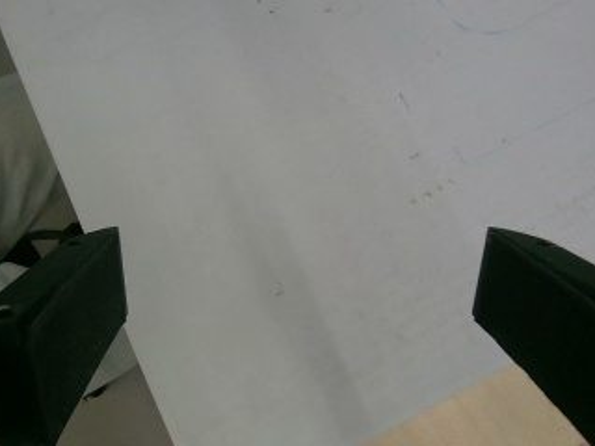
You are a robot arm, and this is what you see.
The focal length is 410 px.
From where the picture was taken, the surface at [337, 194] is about 274 mm away.
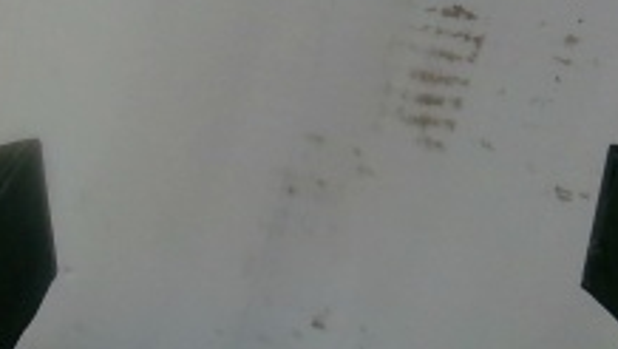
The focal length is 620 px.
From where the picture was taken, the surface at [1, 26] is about 351 mm away.
